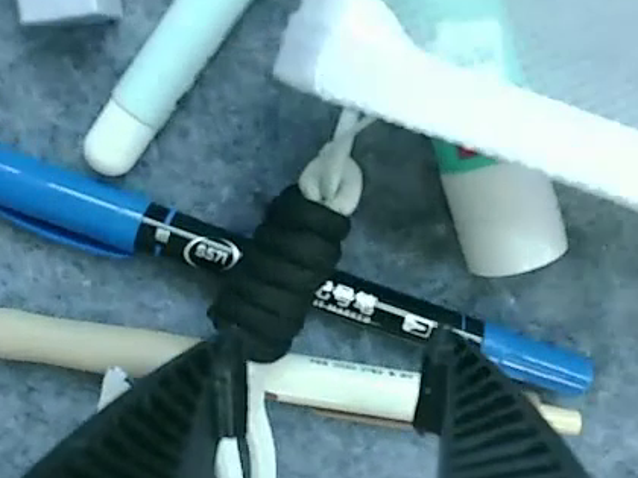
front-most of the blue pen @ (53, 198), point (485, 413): point (485, 413)
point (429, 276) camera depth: 149 millimetres
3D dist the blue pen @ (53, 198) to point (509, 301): 98 millimetres
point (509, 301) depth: 149 millimetres
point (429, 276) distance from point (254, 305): 39 millimetres
